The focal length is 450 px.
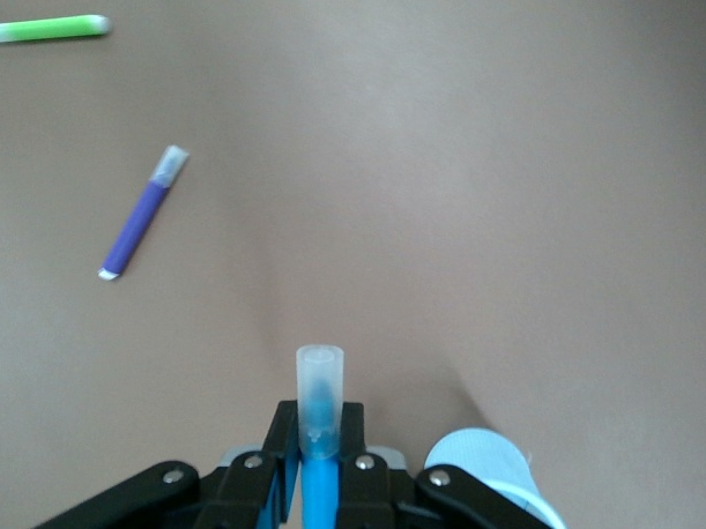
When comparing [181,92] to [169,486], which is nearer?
[169,486]

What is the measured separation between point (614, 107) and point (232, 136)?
0.304 meters

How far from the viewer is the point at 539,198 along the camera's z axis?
1.117 feet

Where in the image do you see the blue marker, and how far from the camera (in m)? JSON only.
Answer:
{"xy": [319, 453], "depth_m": 0.147}

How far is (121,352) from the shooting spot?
0.401 m

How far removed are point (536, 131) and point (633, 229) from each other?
102 mm

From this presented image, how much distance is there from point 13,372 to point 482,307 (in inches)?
17.18

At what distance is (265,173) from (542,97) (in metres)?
0.229

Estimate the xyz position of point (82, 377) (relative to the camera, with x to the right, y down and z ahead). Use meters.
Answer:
(-0.249, 0.104, 0.408)

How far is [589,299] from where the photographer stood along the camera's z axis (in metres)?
0.332

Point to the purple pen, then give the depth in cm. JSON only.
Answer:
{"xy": [142, 228], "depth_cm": 39.3}

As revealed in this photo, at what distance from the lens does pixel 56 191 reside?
41.8cm

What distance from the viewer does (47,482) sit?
0.411 meters

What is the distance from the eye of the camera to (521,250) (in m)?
0.342

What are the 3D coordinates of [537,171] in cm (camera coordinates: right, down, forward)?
(14.1, -7.1, 34.1)

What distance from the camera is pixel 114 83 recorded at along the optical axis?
1.342 ft

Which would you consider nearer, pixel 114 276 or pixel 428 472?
pixel 428 472

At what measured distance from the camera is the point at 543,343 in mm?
337
